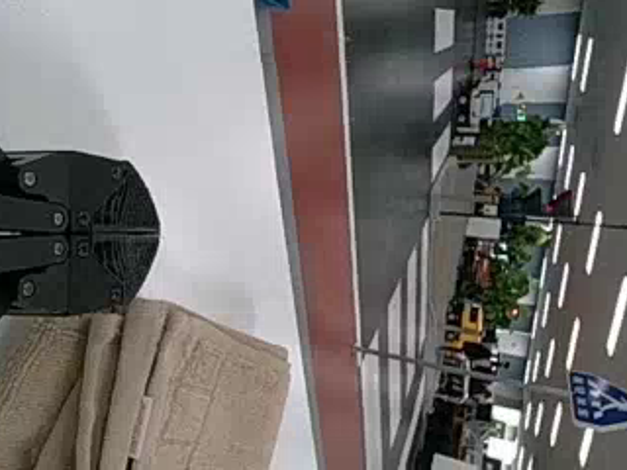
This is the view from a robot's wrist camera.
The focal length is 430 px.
Query: how far is pixel (455,46) from pixel (537,228) in real life
A rough figure will do.
Result: That's roughly 6.7 meters.
Query: Compared to pixel (345,400), how much farther from the lens is pixel (537,228)? A rough figure will do.
Result: Around 8.7 meters deeper.
Query: Give me the range from the camera to pixel (504,163). A rough figure will do.
Result: 8.2 meters or so.
